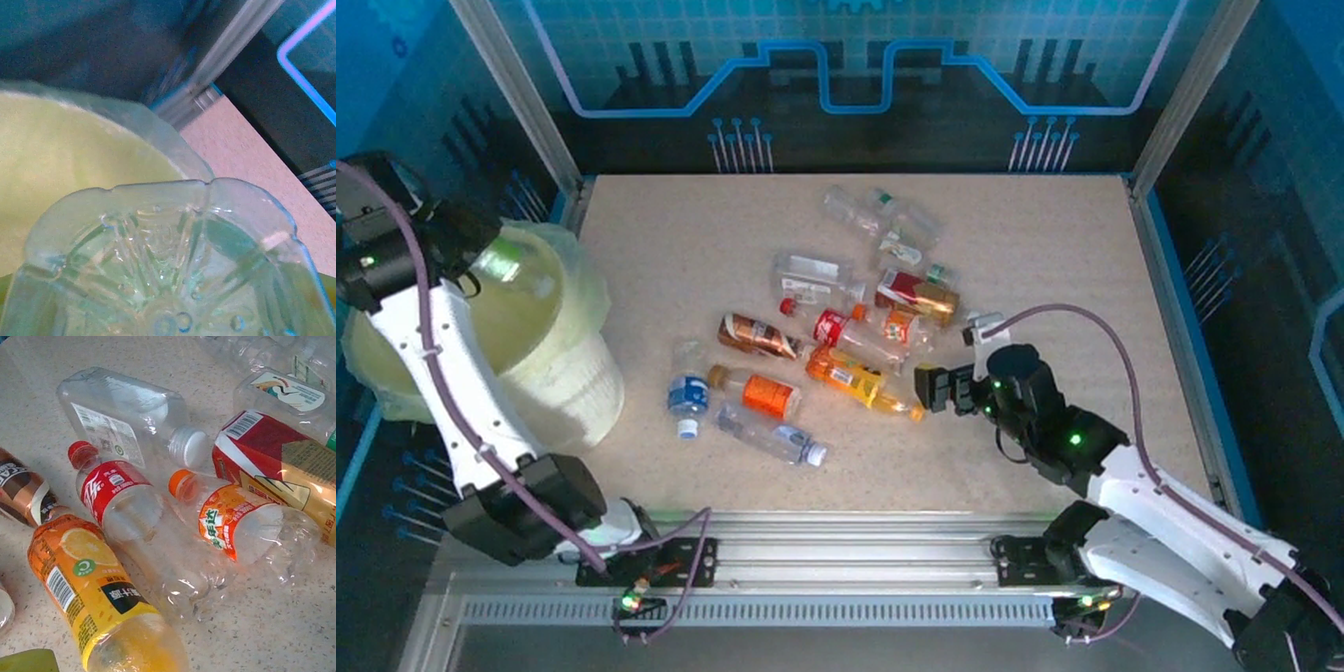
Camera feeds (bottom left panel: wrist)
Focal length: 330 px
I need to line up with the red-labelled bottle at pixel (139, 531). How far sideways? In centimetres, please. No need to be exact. Left 6 cm
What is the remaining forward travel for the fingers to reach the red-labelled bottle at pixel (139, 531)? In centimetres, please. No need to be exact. Roughly 17 cm
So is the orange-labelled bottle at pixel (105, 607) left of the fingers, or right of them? Left
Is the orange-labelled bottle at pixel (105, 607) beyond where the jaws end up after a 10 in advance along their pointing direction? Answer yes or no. No
